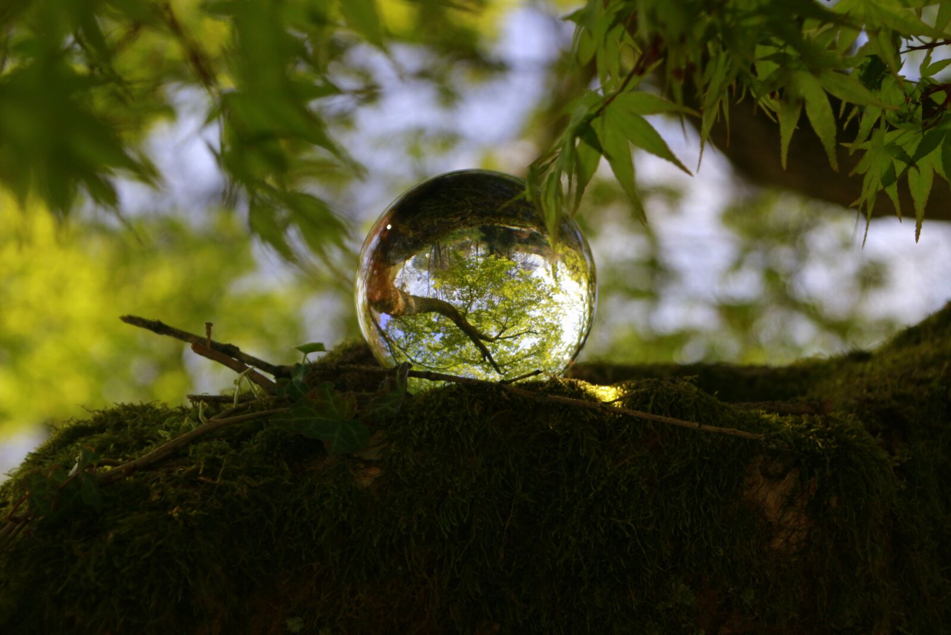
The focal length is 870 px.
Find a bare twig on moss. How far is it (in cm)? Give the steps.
Pixel: (566, 403)
Endpoints: (342, 365), (764, 437)
Apparent span = sqrt((764 - 342)^2 + (437 - 365)^2) = 428 px
Real span ≈ 13.4 cm
Distance = focal length * real span / apparent span = 870 * 13.4 / 428 = 27.2 cm
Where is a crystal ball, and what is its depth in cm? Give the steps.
Pixel: (474, 280)
Endpoints: (359, 259), (594, 305)
Apparent span = sqrt((594 - 359)^2 + (305 - 259)^2) = 239 px
Real span ≈ 8.2 cm
Distance = focal length * real span / apparent span = 870 * 8.2 / 239 = 29.8 cm
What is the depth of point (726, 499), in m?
0.269
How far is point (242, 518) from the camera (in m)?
0.247
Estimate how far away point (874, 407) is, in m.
0.336
